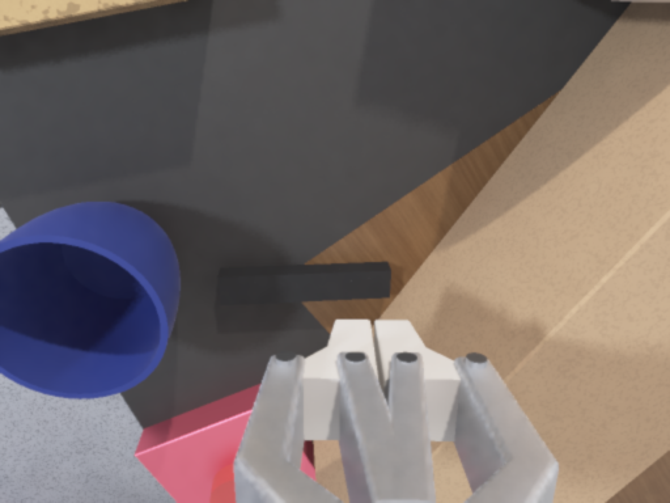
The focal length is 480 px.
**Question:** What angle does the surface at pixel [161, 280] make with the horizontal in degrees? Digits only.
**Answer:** 89

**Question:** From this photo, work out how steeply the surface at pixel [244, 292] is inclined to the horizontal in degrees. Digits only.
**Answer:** 0

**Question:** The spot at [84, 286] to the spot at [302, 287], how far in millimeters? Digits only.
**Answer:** 90

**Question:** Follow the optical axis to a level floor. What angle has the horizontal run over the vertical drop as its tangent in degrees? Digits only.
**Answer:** 27

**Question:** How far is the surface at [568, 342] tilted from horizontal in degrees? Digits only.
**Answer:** 0

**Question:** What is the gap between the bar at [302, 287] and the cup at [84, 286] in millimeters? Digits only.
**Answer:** 15

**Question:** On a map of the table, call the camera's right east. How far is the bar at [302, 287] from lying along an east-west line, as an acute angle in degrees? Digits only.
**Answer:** 0

